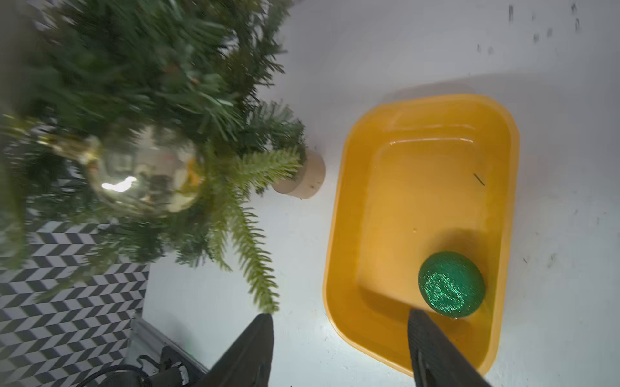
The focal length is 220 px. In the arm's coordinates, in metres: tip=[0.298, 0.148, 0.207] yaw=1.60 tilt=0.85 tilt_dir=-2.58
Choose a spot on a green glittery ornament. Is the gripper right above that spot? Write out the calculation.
Green glittery ornament: pixel (450, 280)
Where the gripper would land: (403, 280)
Error right in the picture ≈ 0.047 m
Error up in the picture ≈ 0.007 m
Picture right, in the arm's axes = (cos(yaw), sin(yaw)) = (cos(1.60), sin(1.60)) = (-0.029, 1.000)
Picture up, in the arm's axes = (-sin(yaw), cos(yaw)) = (-1.000, -0.029)
Move = error right · picture right + error up · picture up = 0.047 · (-0.029, 1.000) + 0.007 · (-1.000, -0.029) = (-0.008, 0.047) m
Goal = tip + move = (0.298, 0.148) + (-0.008, 0.047) = (0.290, 0.195) m
Length of the move = √((-0.008)² + 0.047²) = 0.048 m
Lined up (within 0.02 m)? 0.048 ≥ 0.02, so no
